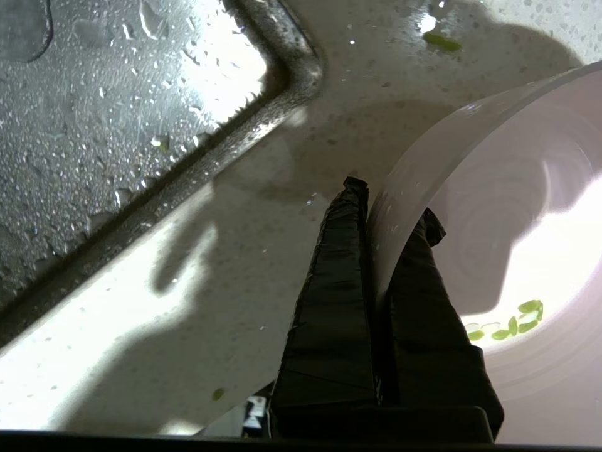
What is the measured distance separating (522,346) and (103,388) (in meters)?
0.229

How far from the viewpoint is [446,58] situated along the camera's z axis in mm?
191

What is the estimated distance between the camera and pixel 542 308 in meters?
0.189

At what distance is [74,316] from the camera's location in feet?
0.754

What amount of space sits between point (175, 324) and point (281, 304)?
59 millimetres

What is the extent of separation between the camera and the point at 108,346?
0.233m

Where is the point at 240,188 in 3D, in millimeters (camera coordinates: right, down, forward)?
(-30, -19, 209)

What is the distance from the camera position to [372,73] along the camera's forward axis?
19.2 cm

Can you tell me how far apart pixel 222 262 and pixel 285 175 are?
5.7 centimetres

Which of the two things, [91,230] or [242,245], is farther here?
[91,230]

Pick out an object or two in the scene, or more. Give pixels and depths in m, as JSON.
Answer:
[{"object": "bowl", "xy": [559, 251], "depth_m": 0.181}]

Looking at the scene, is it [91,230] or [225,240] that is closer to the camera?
[225,240]

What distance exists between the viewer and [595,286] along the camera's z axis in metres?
0.183

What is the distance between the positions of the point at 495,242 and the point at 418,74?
8.7cm

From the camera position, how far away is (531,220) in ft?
0.580

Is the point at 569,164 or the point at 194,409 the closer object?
the point at 569,164

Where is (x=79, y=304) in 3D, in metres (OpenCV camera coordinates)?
(-0.119, 0.043, 0.228)

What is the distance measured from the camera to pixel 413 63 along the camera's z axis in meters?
0.191
